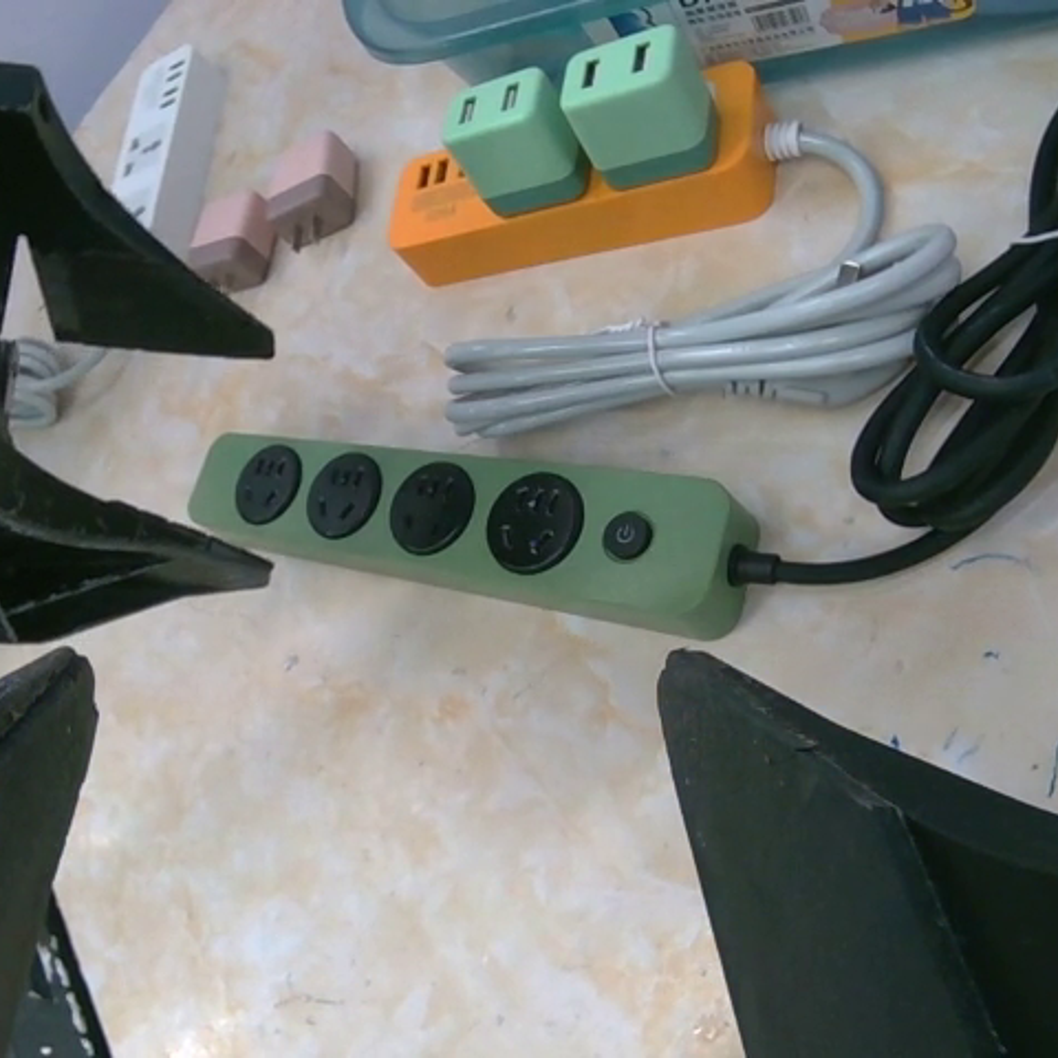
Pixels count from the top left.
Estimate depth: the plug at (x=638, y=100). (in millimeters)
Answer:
around 310 millimeters
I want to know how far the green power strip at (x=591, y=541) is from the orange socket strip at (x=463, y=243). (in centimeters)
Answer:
around 15.7 centimeters
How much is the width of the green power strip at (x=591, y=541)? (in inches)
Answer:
around 1.9 inches
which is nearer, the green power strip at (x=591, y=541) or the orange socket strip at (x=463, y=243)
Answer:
the green power strip
